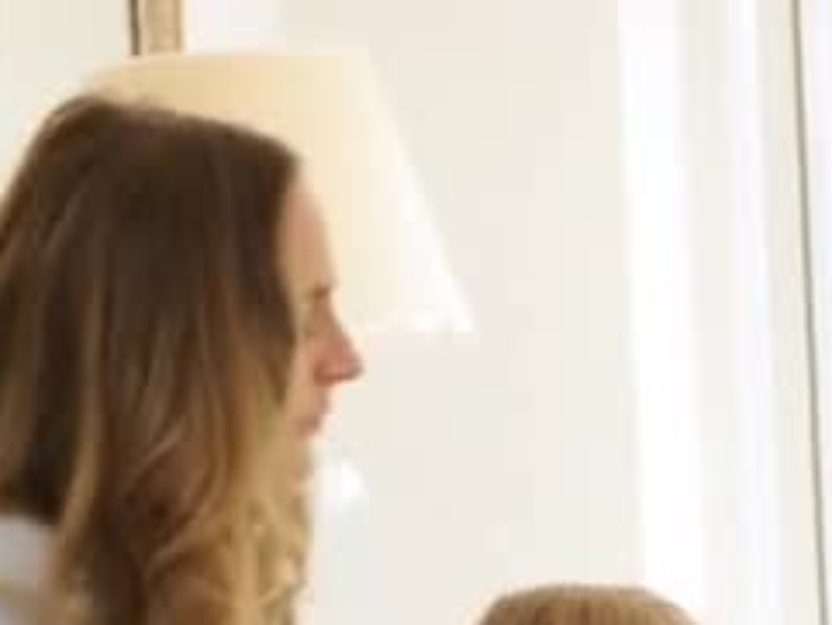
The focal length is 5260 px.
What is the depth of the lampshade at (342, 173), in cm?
543.1
